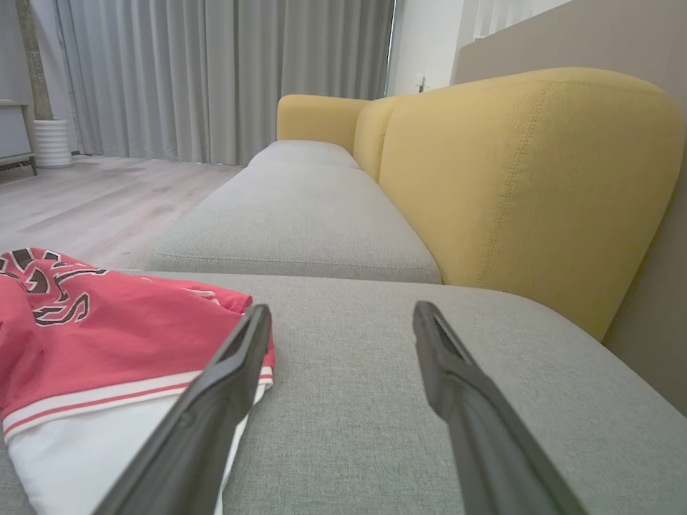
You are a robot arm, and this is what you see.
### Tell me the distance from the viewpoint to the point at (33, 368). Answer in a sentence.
The point at (33, 368) sits about 229 mm away.

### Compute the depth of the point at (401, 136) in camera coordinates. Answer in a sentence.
That's 1293 mm.

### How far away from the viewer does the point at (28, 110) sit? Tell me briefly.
About 2471 mm.

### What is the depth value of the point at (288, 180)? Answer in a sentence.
It's about 1114 mm away.

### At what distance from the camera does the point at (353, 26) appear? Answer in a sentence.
I'd say 3348 mm.

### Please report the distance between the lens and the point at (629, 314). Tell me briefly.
636 mm from the camera.

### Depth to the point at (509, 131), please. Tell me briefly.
573 mm from the camera.

